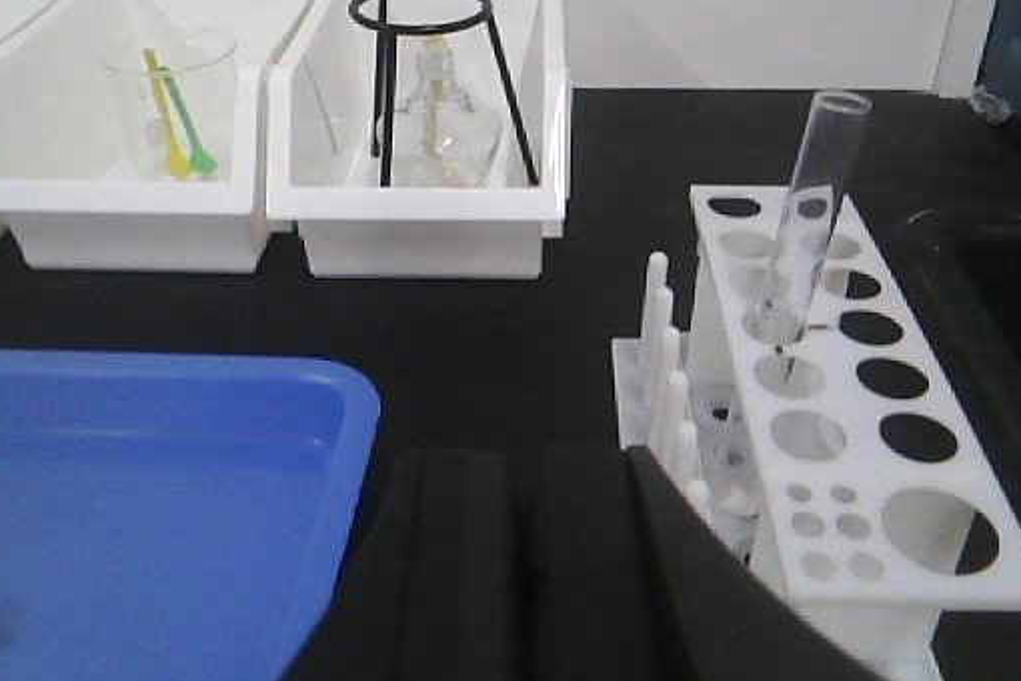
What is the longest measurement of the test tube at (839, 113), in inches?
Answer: Best guess, 3.6 in.
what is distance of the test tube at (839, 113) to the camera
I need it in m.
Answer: I'd say 0.315 m.
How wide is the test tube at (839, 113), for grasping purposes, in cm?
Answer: I'd estimate 1.7 cm.
